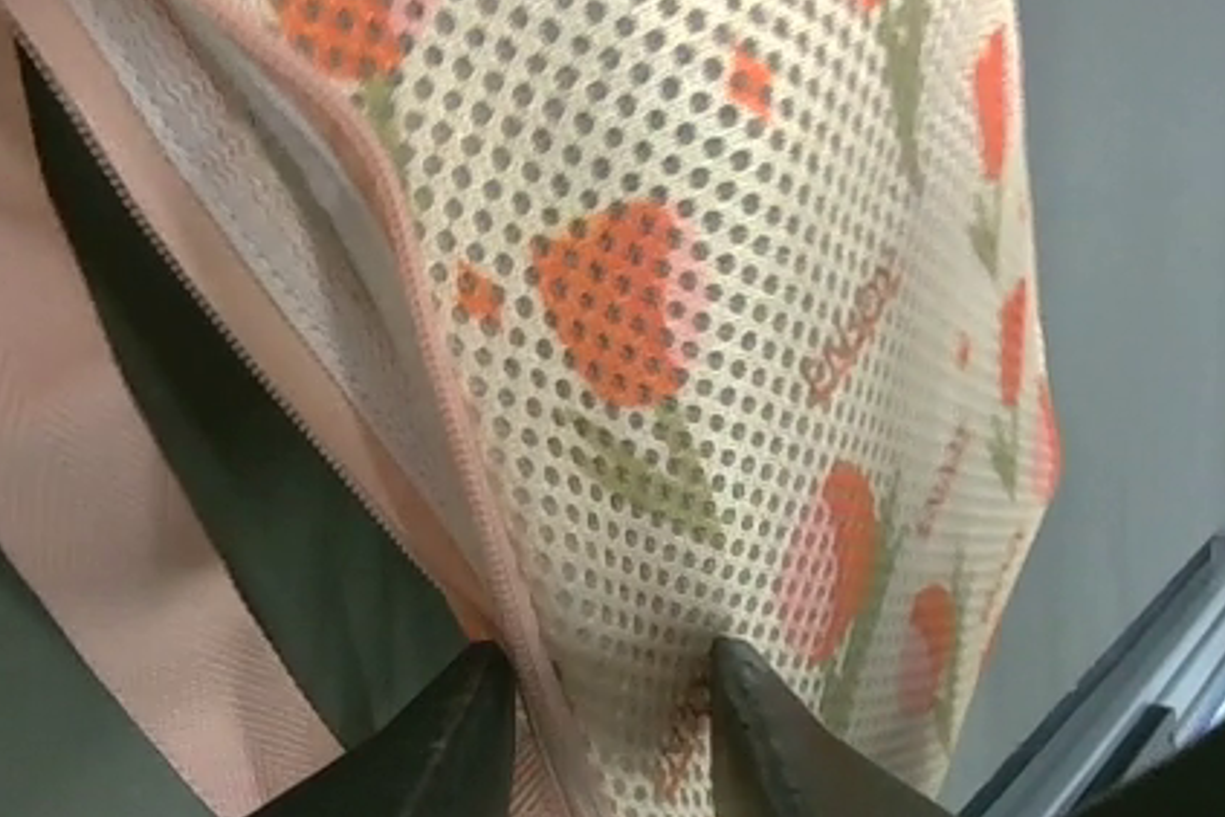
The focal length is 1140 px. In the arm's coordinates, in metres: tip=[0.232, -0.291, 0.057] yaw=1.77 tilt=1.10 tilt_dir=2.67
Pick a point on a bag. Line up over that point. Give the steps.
Bag: at (574, 157)
Going straight down, the gripper lands at: (607, 669)
Gap right in the image: about -0.019 m
Gap up in the image: about 0.061 m
Image right, in the arm's axes = (cos(yaw), sin(yaw)) = (cos(1.77), sin(1.77)) = (-0.198, 0.980)
Image up, in the arm's axes = (-sin(yaw), cos(yaw)) = (-0.980, -0.198)
Move = gap right * image right + gap up * image up = -0.019 * (-0.198, 0.980) + 0.061 * (-0.980, -0.198) = (-0.056, -0.031) m
Target = tip + move = (0.232, -0.291) + (-0.056, -0.031) = (0.176, -0.322) m
Distance to move = sqrt((-0.056)^2 + (-0.031)^2) = 0.064 m
Lined up to begin with (within 0.02 m)? 0.064 >= 0.02, so no
